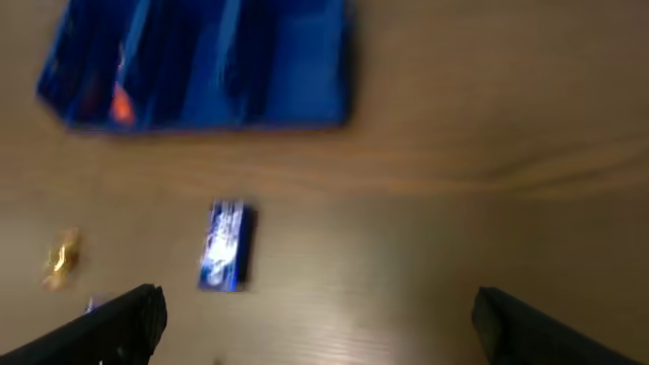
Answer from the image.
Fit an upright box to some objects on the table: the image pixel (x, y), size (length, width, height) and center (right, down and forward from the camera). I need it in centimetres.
1. small blue box: [225, 258]; [7.6, 3.6, 2.5]; [-8.4, 5.7, 29.6] cm

